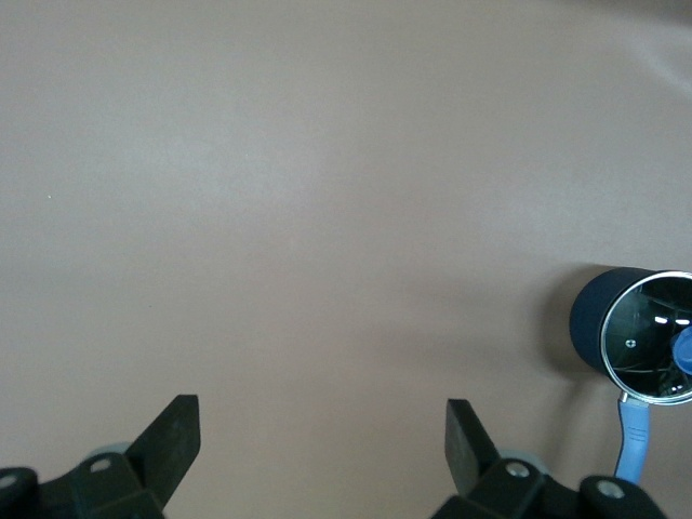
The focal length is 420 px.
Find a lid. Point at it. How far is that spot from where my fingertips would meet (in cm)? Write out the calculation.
Where the fingertips would meet: pixel (323, 422), depth ≈ 16.4 cm
Lid: pixel (644, 334), depth ≈ 56.7 cm
Forward = object depth - fingertip depth = 56.7 - 16.4 = 40.3 cm
Right of the fingertips ≈ 41.4 cm
Down from the fingertips ≈ 3.4 cm
Straight-line distance = √(forward² + right² + down²) = √(40.3² + 41.4² + 3.4²) = 57.9 cm
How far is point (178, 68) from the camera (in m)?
0.57
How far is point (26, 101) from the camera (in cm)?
57.6
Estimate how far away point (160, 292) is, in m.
0.60
